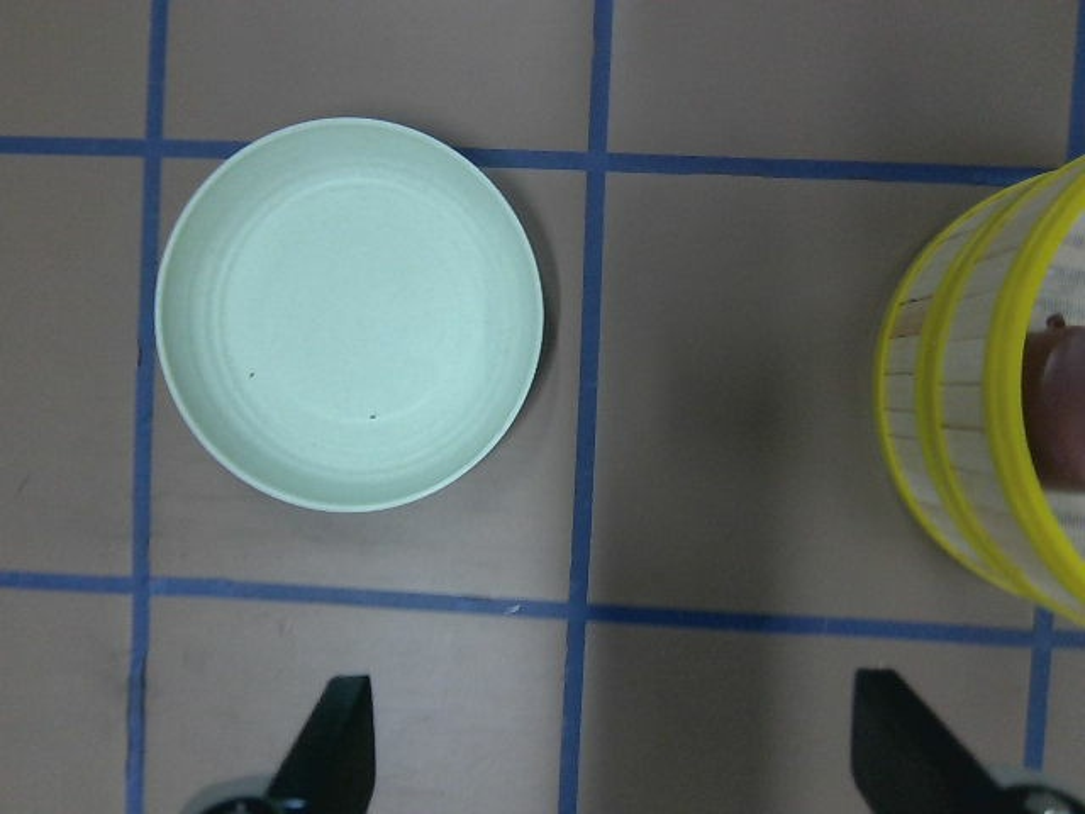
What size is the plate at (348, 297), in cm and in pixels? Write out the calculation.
Actual span ≈ 19.9 cm
Opposite edges: (349, 119), (349, 509)
Span in pixels = 509 − 119 = 390 px
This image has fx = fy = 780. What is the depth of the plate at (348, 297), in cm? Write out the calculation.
Distance = focal length × actual span / span in pixels = 780 × 19.9 / 390 = 39.8 cm
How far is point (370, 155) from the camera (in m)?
0.408
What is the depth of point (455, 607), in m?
0.424
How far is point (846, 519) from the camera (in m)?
0.412
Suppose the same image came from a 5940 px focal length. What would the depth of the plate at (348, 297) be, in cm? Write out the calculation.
Distance = focal length × actual span / span in pixels = 5940 × 19.9 / 390 = 303.1 cm
